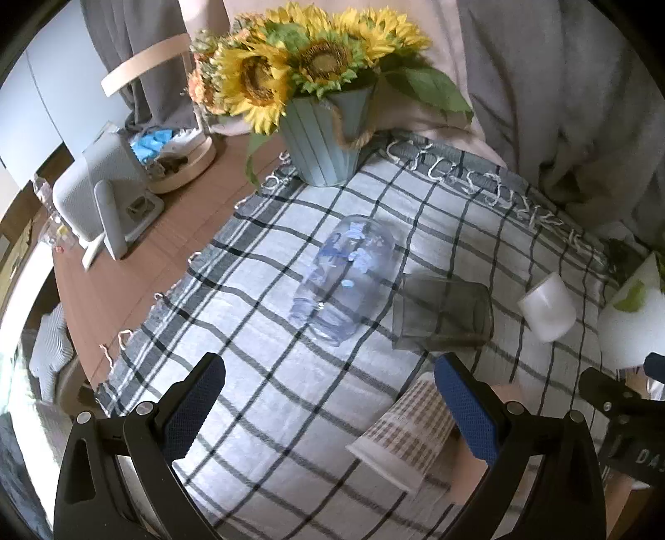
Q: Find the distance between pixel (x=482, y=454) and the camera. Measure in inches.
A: About 2.3 inches.
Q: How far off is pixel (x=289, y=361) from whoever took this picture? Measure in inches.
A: Close to 9.7 inches.
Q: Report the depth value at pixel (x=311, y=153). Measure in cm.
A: Close to 30.5 centimetres.
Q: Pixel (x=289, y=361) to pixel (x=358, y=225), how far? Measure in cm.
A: Straight line: 15.0 centimetres.
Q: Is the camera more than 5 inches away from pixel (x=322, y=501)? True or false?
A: True
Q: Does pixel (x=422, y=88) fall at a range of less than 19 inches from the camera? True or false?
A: True
